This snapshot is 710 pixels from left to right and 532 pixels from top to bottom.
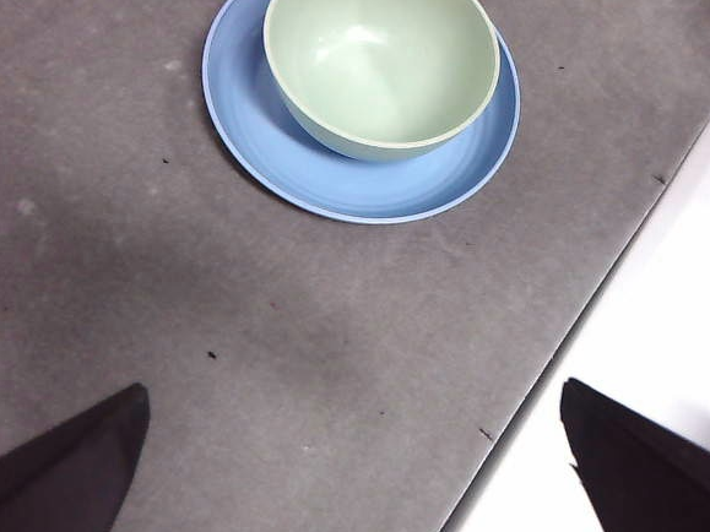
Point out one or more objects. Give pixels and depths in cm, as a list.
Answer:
- bowl (379, 54): 37.7 cm

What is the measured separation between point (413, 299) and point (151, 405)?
15.6 cm

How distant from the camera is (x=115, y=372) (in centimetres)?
29.6

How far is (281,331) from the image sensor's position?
0.32 m

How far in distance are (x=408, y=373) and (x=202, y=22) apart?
0.879ft

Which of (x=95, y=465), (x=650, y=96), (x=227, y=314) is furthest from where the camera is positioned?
(x=650, y=96)

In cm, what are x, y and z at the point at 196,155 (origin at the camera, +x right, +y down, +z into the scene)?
(-9.7, -6.8, 34.3)

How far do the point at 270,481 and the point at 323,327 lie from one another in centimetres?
8.5

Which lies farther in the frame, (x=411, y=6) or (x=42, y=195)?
(x=411, y=6)

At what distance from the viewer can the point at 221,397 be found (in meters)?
0.30

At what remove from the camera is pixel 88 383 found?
0.29 meters

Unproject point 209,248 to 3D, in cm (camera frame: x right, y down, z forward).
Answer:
(-8.5, -1.0, 32.5)

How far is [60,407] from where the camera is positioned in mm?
287

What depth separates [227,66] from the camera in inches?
13.69

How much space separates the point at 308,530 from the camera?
0.933ft

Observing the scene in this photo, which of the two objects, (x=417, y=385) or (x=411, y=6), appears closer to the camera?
(x=417, y=385)

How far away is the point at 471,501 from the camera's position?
300 mm

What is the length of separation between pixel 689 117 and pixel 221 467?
1.302 feet
